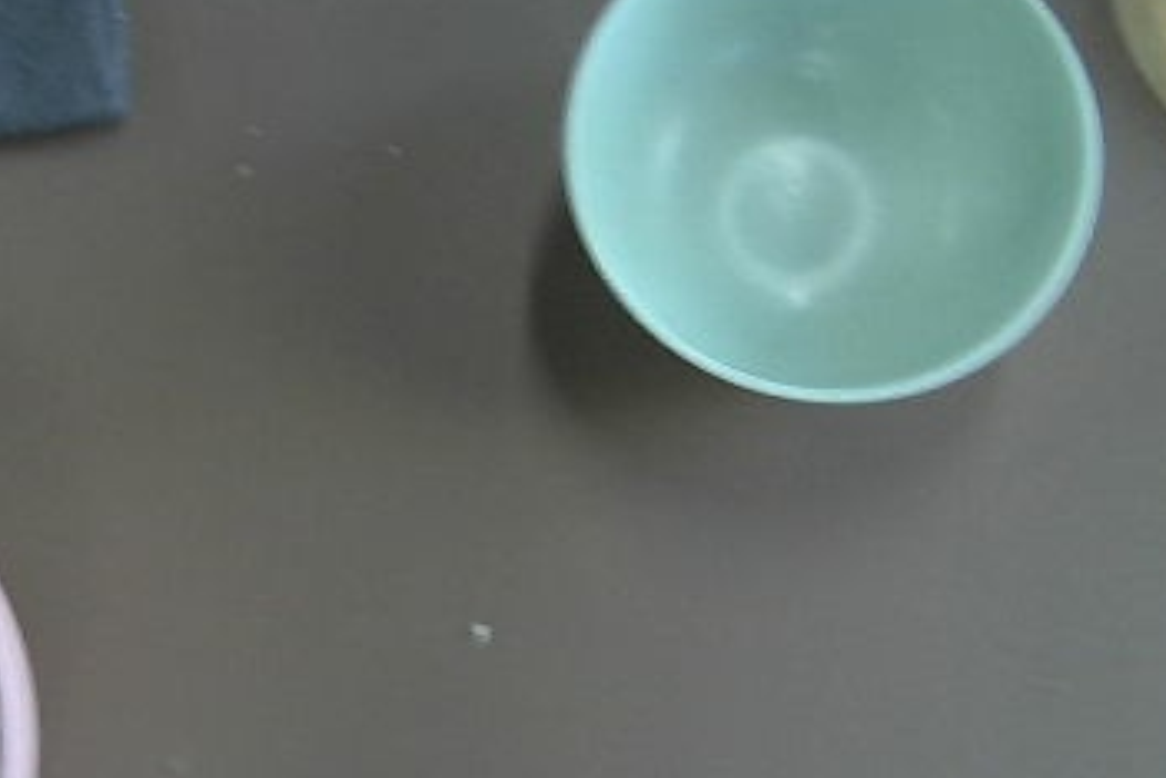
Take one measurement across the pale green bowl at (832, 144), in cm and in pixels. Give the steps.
Real span ≈ 13.4 cm
Opposite edges: (566, 151), (1101, 151)
Span in pixels = 1101 - 566 = 535 px
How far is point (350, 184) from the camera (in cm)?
46.4
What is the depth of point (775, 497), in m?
0.436
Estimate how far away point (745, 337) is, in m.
0.415
